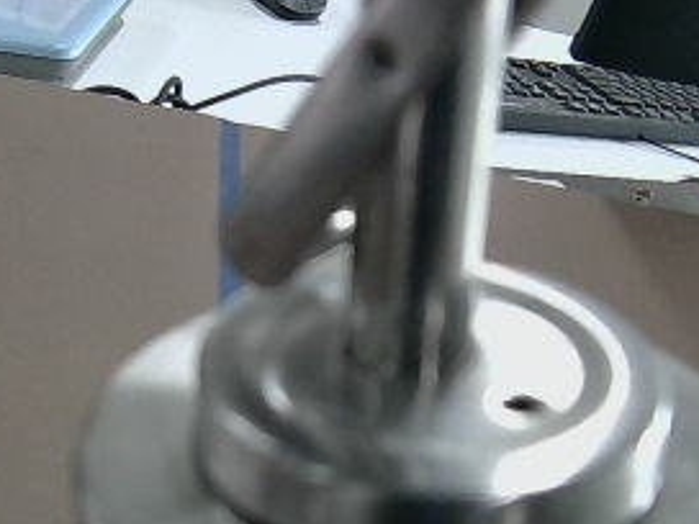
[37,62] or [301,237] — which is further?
[37,62]

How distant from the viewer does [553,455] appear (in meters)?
0.150

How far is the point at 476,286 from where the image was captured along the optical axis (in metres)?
0.168

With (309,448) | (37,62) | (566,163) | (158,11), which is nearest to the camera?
(309,448)

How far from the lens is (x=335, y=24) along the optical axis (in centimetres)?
116.6

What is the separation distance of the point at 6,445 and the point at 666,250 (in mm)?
387

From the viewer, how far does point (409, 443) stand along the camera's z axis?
5.88 inches

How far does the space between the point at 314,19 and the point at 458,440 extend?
1.046 m

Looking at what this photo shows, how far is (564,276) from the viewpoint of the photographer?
0.565 meters

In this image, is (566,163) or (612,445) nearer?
(612,445)

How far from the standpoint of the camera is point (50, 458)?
35.1 centimetres

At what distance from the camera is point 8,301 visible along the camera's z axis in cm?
41.9

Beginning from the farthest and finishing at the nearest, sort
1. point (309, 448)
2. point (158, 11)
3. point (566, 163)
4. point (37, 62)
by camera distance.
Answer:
point (158, 11)
point (566, 163)
point (37, 62)
point (309, 448)

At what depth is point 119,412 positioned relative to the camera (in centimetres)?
17.5

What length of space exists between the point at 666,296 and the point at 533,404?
1.422 feet

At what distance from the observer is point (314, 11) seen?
1.155 metres

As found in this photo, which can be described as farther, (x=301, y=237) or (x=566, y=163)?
(x=566, y=163)

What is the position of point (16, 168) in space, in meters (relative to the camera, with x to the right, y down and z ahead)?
(-0.145, -0.041, 0.513)

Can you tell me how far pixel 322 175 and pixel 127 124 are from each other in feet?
1.466

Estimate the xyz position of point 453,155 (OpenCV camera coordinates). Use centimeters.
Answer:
(1.3, -1.3, 15.3)

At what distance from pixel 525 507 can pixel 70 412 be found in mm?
255

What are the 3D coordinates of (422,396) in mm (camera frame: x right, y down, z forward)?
(10, 18, 158)

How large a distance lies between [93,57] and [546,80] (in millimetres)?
420
